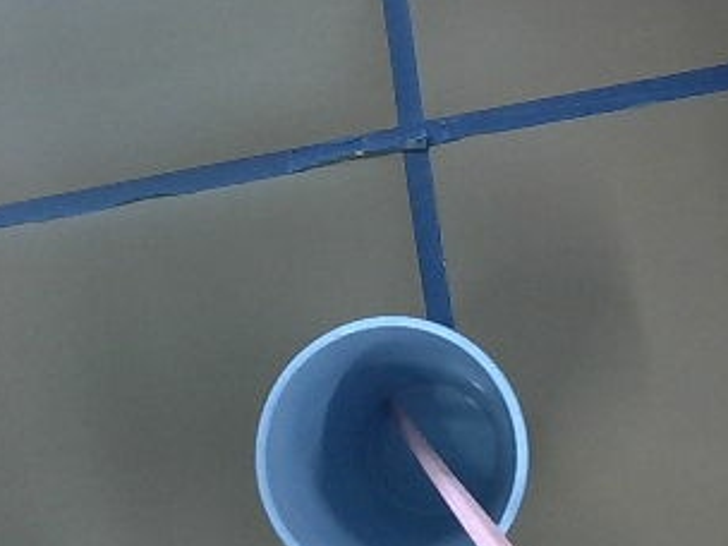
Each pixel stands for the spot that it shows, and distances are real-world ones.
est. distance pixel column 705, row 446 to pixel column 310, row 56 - 21 cm.
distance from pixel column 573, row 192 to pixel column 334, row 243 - 9 cm.
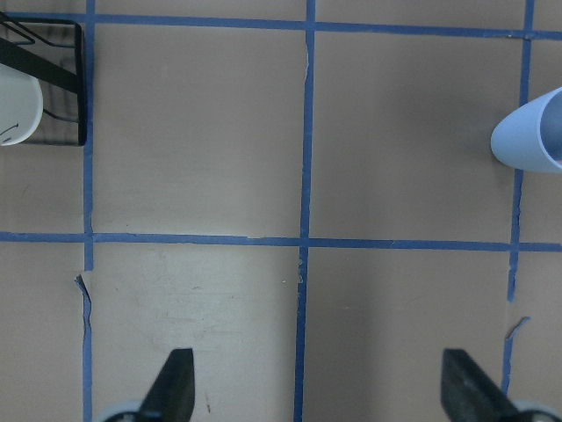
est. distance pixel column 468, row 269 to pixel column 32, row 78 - 48 cm.
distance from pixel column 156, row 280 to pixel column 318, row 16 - 34 cm.
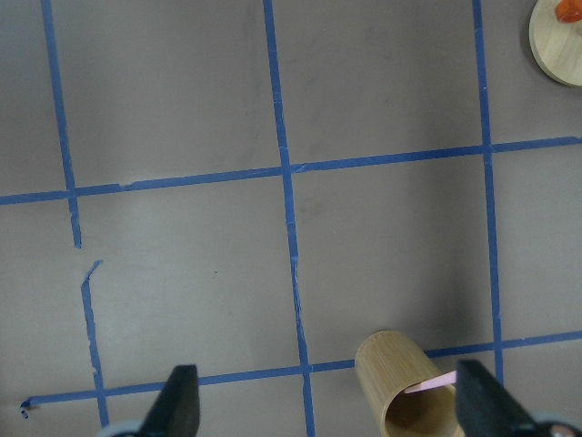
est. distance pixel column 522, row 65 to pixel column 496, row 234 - 20 cm.
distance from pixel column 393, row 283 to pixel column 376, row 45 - 28 cm.
